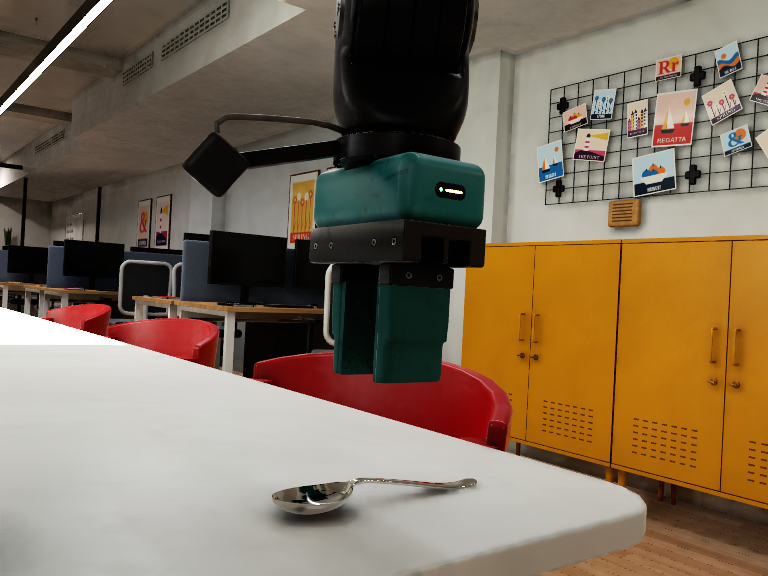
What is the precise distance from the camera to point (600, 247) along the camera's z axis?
9.657 feet

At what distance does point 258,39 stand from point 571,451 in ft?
9.116

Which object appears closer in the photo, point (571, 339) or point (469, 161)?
point (571, 339)

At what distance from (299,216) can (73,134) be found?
2855 millimetres

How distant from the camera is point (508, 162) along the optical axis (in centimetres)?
406.4

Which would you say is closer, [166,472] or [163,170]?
[166,472]

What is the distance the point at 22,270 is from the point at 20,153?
2.654 metres

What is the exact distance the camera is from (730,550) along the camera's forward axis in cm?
254.1

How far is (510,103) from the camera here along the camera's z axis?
406.1cm

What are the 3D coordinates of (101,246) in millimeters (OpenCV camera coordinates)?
(-2709, -398, 6820)

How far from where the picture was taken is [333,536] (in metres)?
0.330

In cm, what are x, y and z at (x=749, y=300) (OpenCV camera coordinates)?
(125.9, 4.3, 244.9)

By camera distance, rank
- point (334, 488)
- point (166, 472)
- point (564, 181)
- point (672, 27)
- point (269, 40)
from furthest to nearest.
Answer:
1. point (269, 40)
2. point (564, 181)
3. point (672, 27)
4. point (166, 472)
5. point (334, 488)

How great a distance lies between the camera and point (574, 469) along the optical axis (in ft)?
11.838

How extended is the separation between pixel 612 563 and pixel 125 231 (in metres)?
8.997

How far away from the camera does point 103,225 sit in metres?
10.898

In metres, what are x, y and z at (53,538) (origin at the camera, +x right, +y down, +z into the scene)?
(-0.144, 0.109, 0.310)

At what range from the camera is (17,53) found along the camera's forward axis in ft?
18.558

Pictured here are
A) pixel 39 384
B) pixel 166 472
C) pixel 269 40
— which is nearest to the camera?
pixel 166 472

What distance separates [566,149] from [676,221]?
30.15 inches

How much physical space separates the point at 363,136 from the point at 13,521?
248mm

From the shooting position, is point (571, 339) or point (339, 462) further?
point (571, 339)

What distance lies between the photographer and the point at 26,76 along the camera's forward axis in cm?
517.3
